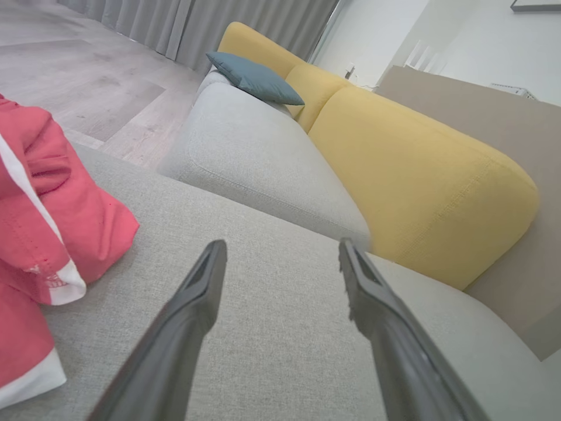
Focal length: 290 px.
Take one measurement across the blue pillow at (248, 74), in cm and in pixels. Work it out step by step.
Real size ≈ 65.7 cm
Endpoints: (206, 53), (303, 103)
Size in the image = √((303 − 206)² + (103 − 53)²) = 109 px
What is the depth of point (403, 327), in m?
0.068
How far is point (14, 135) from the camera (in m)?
0.192
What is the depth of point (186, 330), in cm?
7.1
